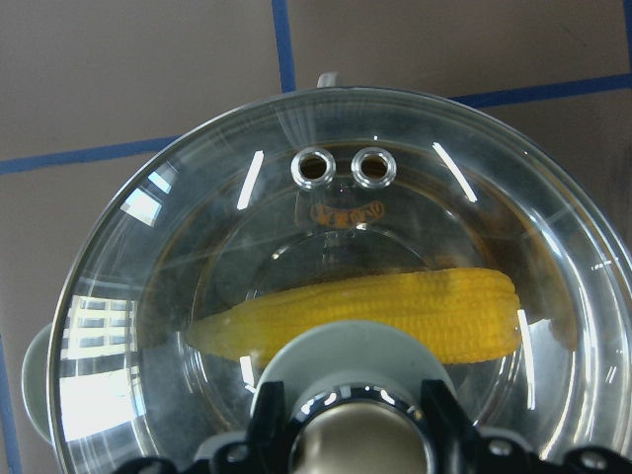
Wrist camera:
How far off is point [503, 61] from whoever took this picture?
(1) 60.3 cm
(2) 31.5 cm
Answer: 2
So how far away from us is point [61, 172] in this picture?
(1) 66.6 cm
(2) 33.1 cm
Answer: 2
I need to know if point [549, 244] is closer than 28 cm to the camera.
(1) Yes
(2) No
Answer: 1
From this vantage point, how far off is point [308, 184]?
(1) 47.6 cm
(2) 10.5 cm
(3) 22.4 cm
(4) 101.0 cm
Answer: 3
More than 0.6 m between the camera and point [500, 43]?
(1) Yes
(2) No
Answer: 2
